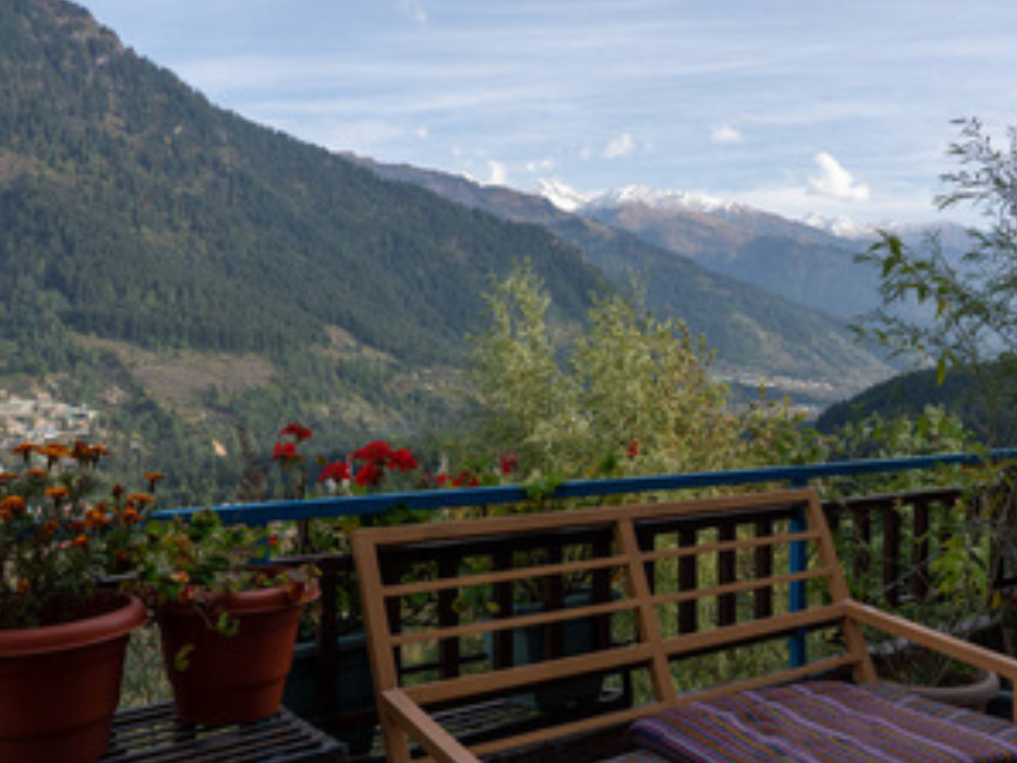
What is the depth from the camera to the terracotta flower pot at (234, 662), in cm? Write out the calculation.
Edge pixels: (154, 613), (304, 613)
Actual span parallel to the image plane ≈ 25.9 cm
Span in the image = 304 - 154 = 150 px
Focal length ≈ 1060 px
Distance = focal length · actual span / span in the image = 1060 · 25.9 / 150 = 183.0 cm
